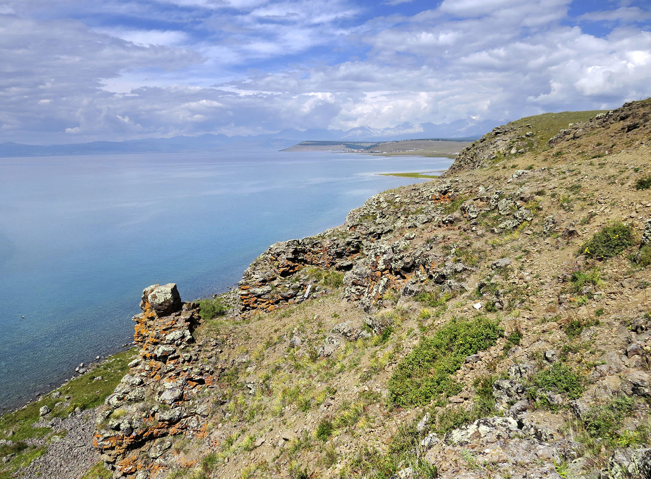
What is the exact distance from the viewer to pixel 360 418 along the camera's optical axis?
1369 cm

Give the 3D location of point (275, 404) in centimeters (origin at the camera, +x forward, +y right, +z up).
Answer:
(1900, -303, -1013)

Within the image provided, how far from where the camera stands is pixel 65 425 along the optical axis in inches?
1294

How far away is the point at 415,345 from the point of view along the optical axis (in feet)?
54.1

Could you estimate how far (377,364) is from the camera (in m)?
16.8

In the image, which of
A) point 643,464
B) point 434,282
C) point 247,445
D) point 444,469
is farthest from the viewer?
point 434,282

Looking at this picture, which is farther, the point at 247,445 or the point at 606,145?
the point at 606,145

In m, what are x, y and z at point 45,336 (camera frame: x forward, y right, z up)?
(47.38, -42.74, -14.75)

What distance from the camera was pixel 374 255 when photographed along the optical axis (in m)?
30.8

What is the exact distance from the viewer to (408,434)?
11.5 metres

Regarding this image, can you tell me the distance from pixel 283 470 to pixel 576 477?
36.1 ft

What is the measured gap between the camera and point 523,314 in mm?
14742

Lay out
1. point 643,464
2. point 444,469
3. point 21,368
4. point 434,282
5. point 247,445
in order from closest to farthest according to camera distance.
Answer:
point 643,464
point 444,469
point 247,445
point 434,282
point 21,368

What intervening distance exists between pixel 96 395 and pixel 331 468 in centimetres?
3698

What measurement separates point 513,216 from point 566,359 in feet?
55.3

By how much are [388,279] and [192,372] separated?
1693 cm

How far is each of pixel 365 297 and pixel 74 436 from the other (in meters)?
33.2

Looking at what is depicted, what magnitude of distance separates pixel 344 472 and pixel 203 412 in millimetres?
13814

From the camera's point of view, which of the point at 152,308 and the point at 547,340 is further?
the point at 152,308

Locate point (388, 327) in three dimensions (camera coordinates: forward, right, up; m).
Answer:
(20.06, 4.09, -5.68)

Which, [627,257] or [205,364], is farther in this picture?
[205,364]

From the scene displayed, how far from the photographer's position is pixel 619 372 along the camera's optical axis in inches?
371

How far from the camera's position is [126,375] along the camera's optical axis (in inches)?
891
